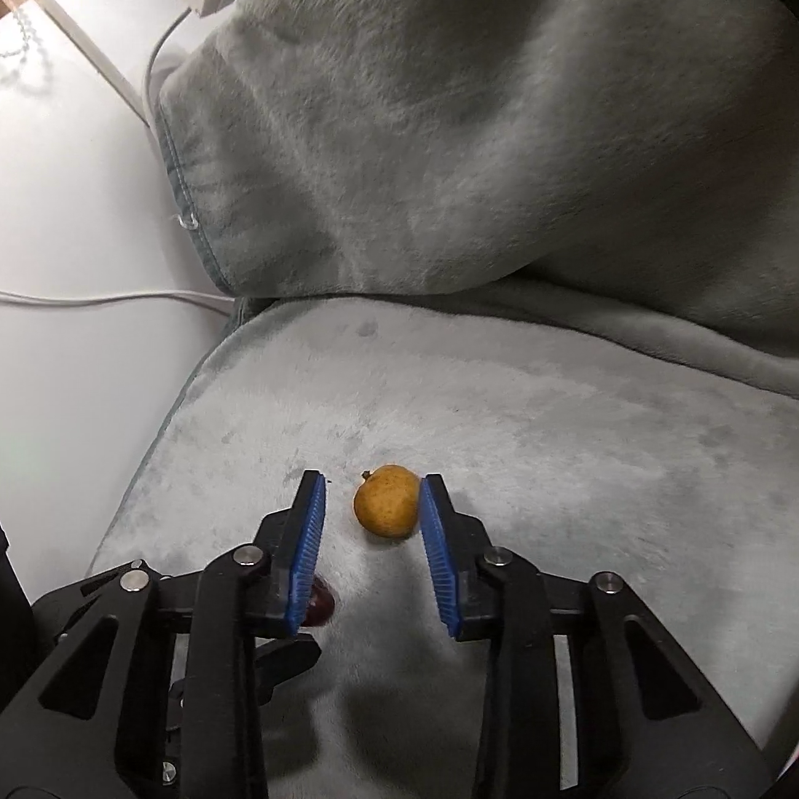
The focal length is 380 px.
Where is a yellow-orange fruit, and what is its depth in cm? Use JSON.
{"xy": [387, 501], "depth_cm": 13.4}
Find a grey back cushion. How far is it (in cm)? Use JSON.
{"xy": [488, 154], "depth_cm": 10.1}
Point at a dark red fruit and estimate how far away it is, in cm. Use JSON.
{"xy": [321, 606], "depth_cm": 13.4}
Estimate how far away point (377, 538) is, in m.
0.149
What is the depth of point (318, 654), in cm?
10.8
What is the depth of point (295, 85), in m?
0.123
